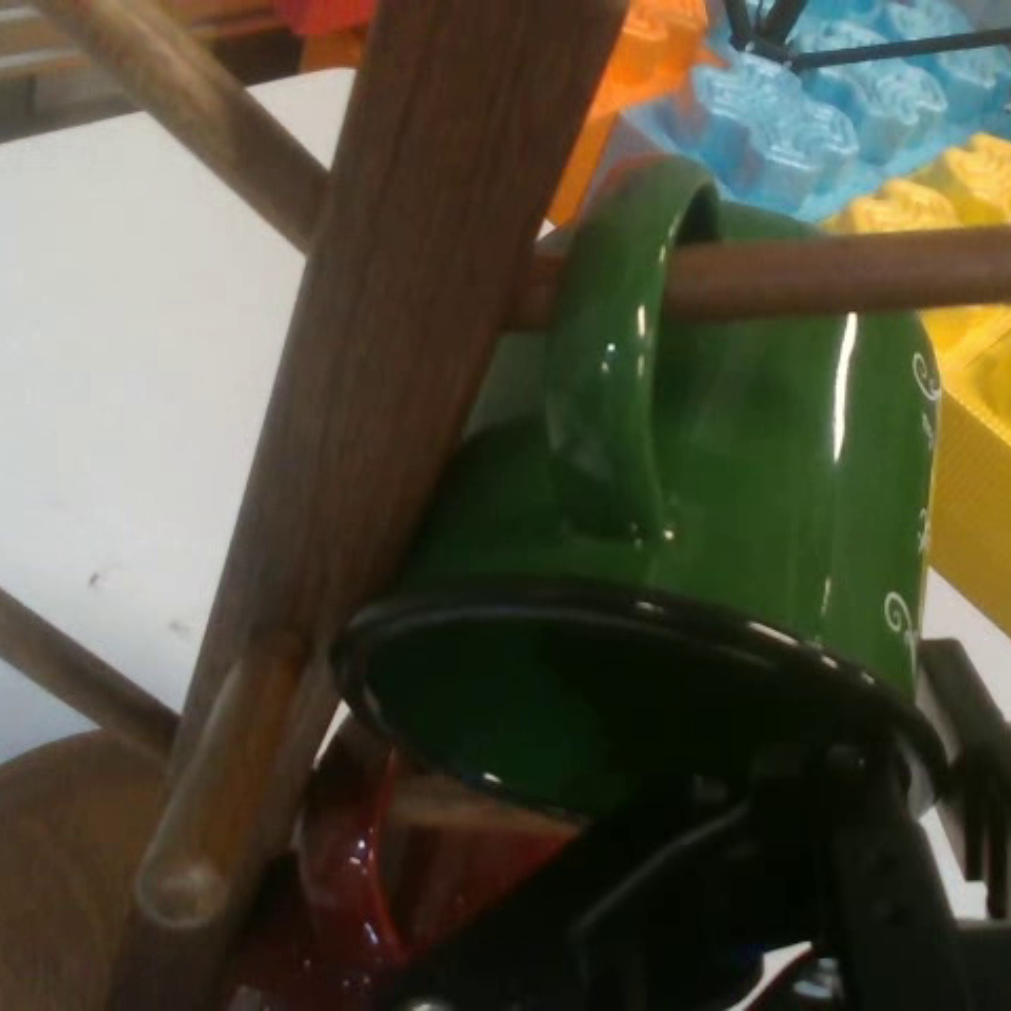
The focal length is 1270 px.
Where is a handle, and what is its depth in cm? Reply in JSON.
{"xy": [656, 205], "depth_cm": 15.4}
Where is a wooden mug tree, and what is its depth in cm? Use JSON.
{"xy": [474, 89], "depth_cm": 12.9}
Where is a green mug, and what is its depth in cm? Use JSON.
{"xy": [689, 536], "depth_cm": 15.1}
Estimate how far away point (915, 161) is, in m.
1.007
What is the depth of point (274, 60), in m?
0.696
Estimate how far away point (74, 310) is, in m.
0.471
